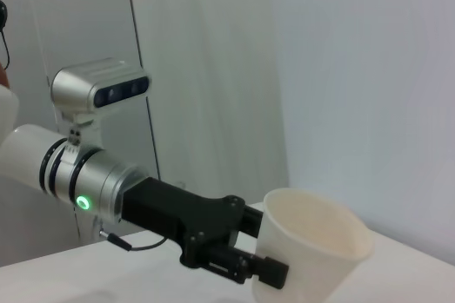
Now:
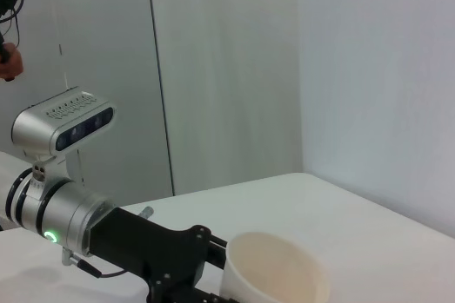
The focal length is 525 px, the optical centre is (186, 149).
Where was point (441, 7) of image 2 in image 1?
[412, 36]
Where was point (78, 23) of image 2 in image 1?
[65, 54]
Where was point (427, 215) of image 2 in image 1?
[411, 236]
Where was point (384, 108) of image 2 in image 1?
[364, 132]
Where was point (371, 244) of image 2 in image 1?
[358, 267]
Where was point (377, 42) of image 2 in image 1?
[353, 70]
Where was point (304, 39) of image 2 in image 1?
[285, 67]
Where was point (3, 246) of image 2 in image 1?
out of view
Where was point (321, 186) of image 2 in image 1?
hidden
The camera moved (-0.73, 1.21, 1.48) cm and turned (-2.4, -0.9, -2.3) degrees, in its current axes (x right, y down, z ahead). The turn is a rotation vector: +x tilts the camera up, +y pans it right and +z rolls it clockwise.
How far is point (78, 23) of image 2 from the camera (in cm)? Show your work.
Same point in image 1: (65, 54)
Lens distortion: small
Without the rotation = (65, 54) rotated by (2.4, 0.9, 2.3) degrees = (77, 27)
Parallax in y = 27 − 23 = 4 px, too small to triangulate
Depth ≈ 186.3 cm
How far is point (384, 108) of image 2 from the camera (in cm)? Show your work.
Same point in image 1: (364, 132)
Lens distortion: small
Without the rotation = (364, 132) rotated by (2.4, 0.9, 2.3) degrees = (375, 117)
Parallax in x = 375 − 384 = -9 px, too small to triangulate
Depth ≈ 73.5 cm
